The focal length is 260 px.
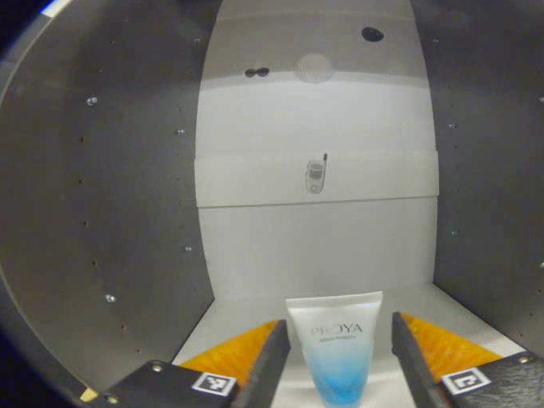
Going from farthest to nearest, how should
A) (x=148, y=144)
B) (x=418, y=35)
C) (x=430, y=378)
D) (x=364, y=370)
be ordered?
(x=418, y=35) → (x=148, y=144) → (x=364, y=370) → (x=430, y=378)

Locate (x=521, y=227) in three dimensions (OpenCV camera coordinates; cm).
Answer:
(25.4, 3.2, 16.8)

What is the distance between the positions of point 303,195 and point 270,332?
0.288 m

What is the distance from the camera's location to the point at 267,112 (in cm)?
39.0

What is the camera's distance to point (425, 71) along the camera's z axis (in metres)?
0.344

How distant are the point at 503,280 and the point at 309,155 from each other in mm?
346

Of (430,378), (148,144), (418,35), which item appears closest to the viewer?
(430,378)

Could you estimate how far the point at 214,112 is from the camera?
1.311 feet

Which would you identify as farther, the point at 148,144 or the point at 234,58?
the point at 234,58

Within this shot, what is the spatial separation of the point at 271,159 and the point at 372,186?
169 mm

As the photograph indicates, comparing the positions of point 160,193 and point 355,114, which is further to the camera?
point 355,114

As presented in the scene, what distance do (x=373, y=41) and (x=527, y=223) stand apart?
0.429 meters

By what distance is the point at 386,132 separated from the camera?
0.370 m

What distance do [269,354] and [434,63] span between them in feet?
1.608

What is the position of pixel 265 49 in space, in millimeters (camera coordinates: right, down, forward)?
(-31, -310, 379)

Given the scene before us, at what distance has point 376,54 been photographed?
1.166 feet

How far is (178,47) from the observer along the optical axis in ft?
0.939

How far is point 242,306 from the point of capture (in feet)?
1.321

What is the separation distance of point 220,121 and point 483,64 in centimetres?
40.3

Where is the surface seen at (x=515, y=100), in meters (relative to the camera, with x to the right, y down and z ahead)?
(0.243, -0.127, 0.150)

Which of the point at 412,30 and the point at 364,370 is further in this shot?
the point at 412,30

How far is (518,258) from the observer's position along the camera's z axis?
0.169m

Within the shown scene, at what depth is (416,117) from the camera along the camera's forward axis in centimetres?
35.9
